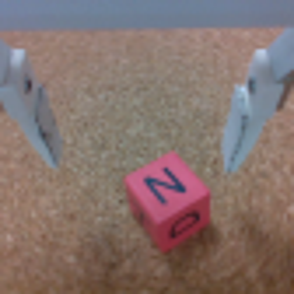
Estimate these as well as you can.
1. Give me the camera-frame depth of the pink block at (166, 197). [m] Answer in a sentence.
Along the camera's viewing axis, the pink block at (166, 197) is 0.19 metres out.
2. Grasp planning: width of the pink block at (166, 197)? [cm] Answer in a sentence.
A grasp on the pink block at (166, 197) requires a jaw opening of about 3 centimetres.
